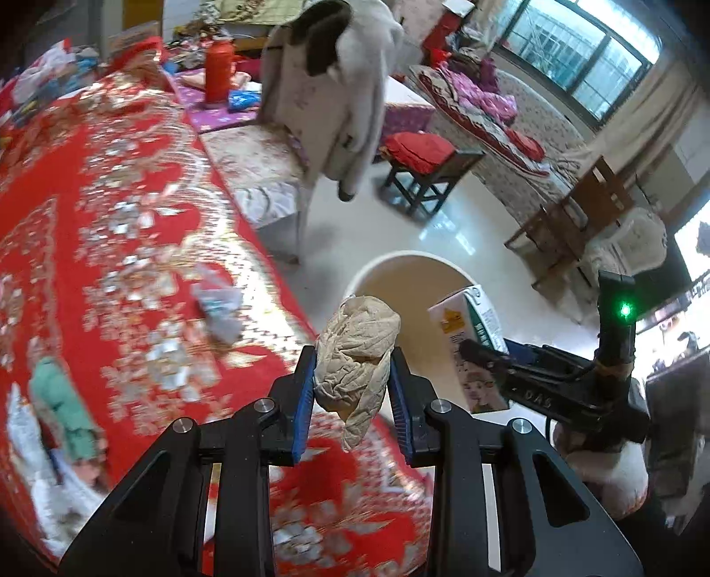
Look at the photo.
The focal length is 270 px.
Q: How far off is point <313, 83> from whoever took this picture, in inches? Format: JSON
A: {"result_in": 22.9}
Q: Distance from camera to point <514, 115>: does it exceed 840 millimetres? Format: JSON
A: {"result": true}
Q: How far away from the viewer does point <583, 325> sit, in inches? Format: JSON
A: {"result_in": 62.0}
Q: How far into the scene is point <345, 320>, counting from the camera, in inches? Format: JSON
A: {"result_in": 4.8}
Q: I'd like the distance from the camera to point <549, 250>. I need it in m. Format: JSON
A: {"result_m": 1.742}
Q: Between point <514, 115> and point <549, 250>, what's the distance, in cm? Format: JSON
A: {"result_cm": 128.1}
